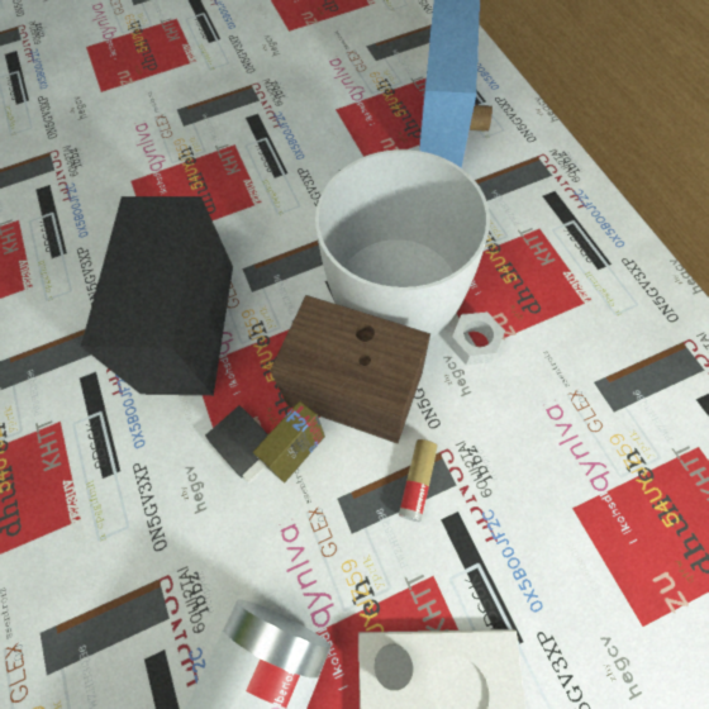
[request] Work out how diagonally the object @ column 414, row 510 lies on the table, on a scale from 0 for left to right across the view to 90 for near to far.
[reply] 74 degrees
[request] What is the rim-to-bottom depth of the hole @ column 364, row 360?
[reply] 6 mm
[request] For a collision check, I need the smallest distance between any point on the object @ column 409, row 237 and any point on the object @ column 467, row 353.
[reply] 4 mm
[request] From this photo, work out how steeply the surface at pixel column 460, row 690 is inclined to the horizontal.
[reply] 0 degrees
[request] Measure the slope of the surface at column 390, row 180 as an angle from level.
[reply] 89 degrees
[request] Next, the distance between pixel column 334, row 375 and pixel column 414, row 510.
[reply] 98 mm
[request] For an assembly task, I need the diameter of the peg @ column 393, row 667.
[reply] 21 mm
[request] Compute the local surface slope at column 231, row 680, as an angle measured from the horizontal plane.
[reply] 18 degrees
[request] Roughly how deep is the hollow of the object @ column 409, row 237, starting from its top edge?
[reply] 86 mm
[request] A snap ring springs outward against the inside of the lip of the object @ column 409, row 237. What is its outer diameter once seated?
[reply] 102 mm
